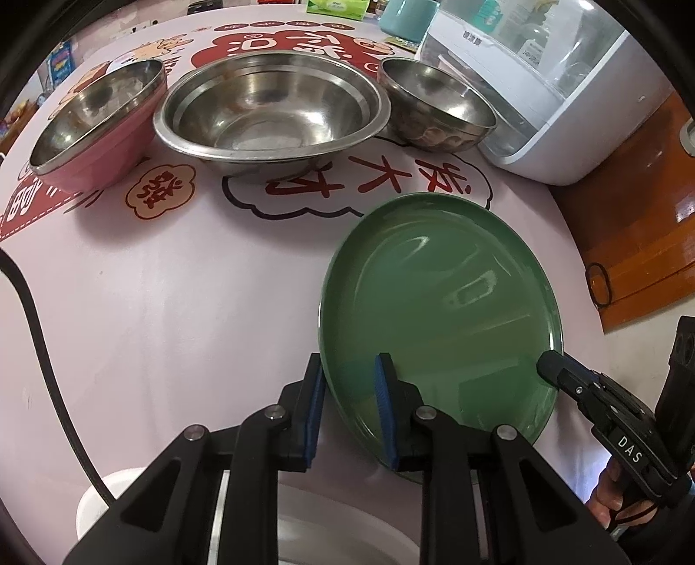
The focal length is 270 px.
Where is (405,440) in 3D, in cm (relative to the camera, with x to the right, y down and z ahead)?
(1.8, 4.3, 7.0)

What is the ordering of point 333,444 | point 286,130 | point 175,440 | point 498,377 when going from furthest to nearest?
point 286,130
point 498,377
point 333,444
point 175,440

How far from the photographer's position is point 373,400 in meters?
0.12

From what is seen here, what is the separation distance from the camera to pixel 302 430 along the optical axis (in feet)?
0.24

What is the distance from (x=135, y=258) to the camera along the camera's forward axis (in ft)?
0.40

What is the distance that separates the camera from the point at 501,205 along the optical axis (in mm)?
205

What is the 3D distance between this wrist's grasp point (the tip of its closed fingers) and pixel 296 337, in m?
0.03

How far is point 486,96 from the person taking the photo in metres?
0.18

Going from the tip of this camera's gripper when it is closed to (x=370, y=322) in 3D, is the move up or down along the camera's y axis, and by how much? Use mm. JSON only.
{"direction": "up", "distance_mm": 21}

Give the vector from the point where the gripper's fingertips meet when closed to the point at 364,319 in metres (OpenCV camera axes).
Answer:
(0.010, -0.023, 0.004)

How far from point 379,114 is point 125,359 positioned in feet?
0.66

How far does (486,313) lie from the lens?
0.510 feet

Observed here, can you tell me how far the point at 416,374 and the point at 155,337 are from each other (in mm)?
139

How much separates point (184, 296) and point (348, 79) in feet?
0.61

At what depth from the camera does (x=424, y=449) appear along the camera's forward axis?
6.7 cm

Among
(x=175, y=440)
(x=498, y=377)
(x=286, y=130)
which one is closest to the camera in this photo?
(x=175, y=440)

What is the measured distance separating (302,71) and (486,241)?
0.19 metres

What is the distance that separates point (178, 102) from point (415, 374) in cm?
22.3

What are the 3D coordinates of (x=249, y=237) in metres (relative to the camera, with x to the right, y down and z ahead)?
(-0.054, -0.033, 0.142)

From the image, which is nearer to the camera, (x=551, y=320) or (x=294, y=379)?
(x=294, y=379)

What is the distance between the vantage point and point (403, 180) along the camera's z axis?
182 mm

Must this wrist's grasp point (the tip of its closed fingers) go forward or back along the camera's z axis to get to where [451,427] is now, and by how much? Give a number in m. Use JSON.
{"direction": "back", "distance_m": 0.060}

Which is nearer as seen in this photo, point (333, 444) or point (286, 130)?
point (333, 444)

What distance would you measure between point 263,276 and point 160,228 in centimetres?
7.7

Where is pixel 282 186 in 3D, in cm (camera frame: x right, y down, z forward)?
(-4.0, -6.9, 15.8)

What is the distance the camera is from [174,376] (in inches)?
4.33
